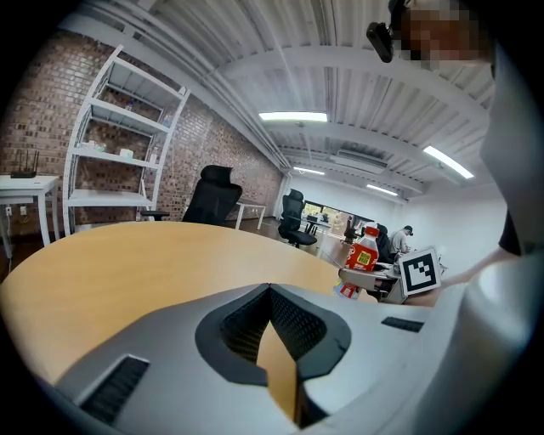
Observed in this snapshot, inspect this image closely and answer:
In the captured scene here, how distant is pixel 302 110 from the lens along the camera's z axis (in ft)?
6.382

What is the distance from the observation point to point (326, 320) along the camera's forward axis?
63 mm

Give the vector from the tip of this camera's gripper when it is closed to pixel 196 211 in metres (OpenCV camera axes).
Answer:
(-0.640, -0.097, 0.881)

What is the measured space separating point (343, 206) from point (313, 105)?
3446 millimetres

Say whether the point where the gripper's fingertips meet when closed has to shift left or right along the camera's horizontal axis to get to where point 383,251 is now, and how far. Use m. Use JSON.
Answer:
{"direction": "right", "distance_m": 2.076}

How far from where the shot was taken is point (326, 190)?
14.424 feet

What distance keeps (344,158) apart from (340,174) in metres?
1.350

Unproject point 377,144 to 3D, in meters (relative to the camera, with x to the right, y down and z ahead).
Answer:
(2.038, -1.417, 1.872)

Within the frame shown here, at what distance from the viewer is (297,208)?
207.9 cm

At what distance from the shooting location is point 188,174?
1895 mm

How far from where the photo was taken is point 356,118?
65.23 inches

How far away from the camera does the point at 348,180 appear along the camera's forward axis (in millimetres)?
3988

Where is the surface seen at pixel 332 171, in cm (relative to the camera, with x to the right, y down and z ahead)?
(213.2, -162.3, 414.9)

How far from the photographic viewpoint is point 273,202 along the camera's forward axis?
526.3 cm

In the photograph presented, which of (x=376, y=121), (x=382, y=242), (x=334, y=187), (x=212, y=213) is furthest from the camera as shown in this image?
(x=334, y=187)

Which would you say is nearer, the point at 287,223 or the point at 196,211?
the point at 196,211

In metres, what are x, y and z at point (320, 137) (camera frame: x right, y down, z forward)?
(1.150, -1.895, 2.654)

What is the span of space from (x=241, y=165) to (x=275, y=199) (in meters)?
2.486

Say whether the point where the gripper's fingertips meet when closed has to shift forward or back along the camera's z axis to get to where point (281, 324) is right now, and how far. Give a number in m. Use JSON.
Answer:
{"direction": "back", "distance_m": 0.025}

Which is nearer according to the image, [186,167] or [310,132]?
[186,167]

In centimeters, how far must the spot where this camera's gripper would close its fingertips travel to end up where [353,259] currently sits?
24.5

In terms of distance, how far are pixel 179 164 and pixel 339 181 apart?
4.523 metres

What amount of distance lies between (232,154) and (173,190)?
1.511 meters

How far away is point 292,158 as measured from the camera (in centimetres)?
406.4

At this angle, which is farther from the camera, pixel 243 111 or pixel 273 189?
pixel 273 189

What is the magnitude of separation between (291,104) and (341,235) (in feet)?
14.633

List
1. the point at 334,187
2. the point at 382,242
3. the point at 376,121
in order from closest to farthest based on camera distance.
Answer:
the point at 376,121, the point at 382,242, the point at 334,187
